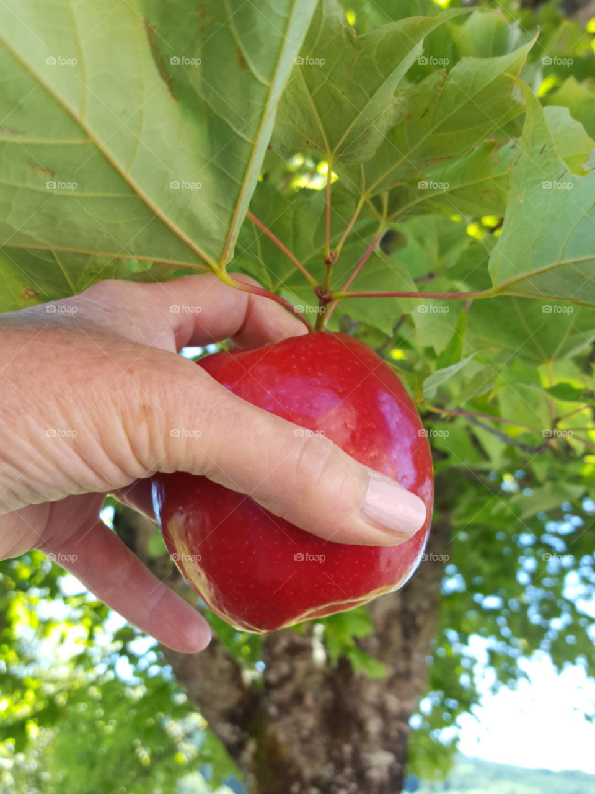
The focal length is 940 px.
[request] Looking at this photo, what's the depth of the point at column 194, row 246?
[a] 6.8cm
[b] 23.7cm
[c] 44.3cm
[d] 12.7cm
[reply] b
[request] Estimate how far the red apple at column 269, row 544 lies from the large green leaf at column 442, row 121 in the physical scene.
[a] 12.0cm
[b] 7.6cm
[c] 4.8cm
[reply] a
[request] Is it the case that the point at column 155, row 36 is closer to the camera than the large green leaf at column 442, row 121?
[a] No
[b] Yes
[reply] b
[request] does the red apple exceed 10cm in distance from the camera
[a] Yes
[b] No
[reply] a
[request] Work out how far the point at column 219, row 433 is from the camera's viewpoint.
[a] 21.9cm
[b] 8.7cm
[c] 13.8cm
[reply] a
[request] Give the 3D distance separating the point at column 194, row 246 and the point at column 155, row 36.
[a] 10.5cm
[b] 5.4cm
[reply] b
[request] what depth is the point at column 126, row 180 at
[a] 84.7cm
[b] 43.1cm
[c] 22.0cm
[reply] c
